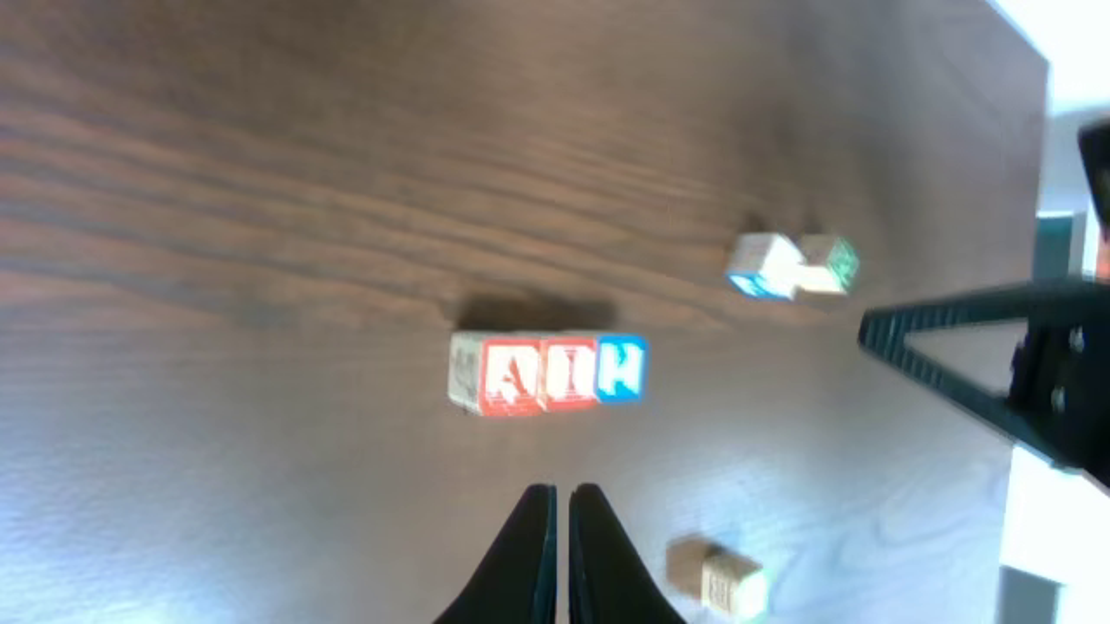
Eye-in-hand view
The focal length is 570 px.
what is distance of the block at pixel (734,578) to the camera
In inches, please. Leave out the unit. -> 14
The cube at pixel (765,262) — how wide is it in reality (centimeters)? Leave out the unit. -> 4
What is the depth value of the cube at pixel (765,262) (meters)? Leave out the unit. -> 0.34
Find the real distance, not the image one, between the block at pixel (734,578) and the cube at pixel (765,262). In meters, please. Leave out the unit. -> 0.20
